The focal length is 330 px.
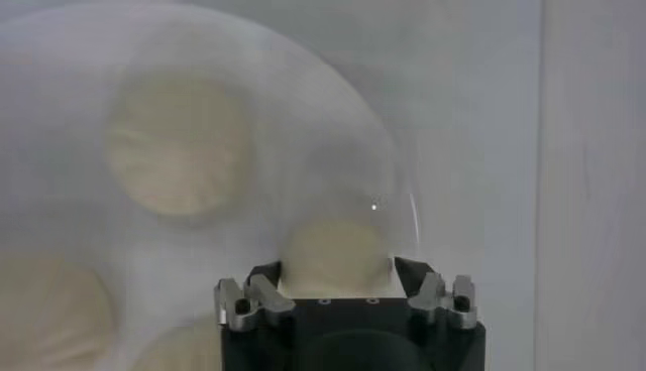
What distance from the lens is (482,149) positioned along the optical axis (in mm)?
309

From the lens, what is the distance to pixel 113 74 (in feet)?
0.590

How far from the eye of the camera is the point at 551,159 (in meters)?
0.337

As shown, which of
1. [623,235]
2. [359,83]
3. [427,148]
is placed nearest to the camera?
[359,83]

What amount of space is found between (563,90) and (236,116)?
325mm

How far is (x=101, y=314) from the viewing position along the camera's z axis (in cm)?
18.8

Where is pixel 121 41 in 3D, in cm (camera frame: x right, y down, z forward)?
(-10.9, -8.0, 17.6)

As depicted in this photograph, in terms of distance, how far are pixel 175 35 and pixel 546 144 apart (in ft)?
1.143

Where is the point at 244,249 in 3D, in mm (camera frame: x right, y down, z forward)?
(-53, 38, 219)

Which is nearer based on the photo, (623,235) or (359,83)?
(359,83)

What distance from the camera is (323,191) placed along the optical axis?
9.28 inches

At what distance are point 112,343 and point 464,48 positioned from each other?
1.141 ft

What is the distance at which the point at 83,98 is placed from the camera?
0.177 m

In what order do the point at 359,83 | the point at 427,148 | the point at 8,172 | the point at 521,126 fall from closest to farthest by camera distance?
the point at 8,172, the point at 359,83, the point at 427,148, the point at 521,126

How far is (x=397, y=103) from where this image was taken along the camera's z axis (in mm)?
271

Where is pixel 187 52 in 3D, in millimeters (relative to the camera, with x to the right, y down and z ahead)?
(-80, -80, 191)

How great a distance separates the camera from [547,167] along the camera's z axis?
13.29 inches

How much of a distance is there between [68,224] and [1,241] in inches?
1.11

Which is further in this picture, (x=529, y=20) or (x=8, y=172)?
(x=529, y=20)

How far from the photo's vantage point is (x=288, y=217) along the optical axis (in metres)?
0.229

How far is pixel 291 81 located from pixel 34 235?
0.167 meters

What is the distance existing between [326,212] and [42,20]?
185 mm

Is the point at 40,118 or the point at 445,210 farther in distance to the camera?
the point at 445,210
